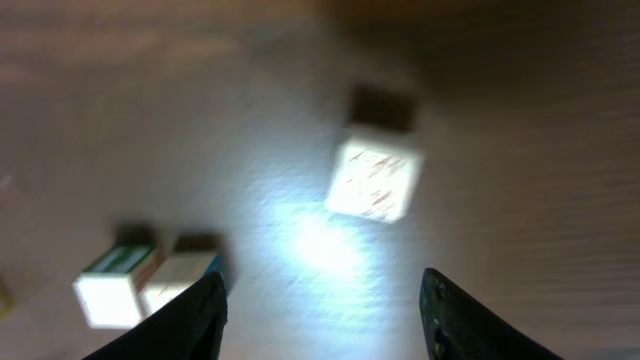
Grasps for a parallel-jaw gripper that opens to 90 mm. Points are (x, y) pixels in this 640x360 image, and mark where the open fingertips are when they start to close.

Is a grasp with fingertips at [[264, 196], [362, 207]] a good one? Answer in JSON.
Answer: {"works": false, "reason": "finger_hits_object"}

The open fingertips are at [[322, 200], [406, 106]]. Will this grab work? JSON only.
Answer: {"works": true}

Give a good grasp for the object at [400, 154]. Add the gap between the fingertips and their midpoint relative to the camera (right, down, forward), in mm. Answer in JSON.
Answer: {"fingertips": [[315, 150], [424, 176]], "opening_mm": 52, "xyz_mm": [24, -7, 150]}

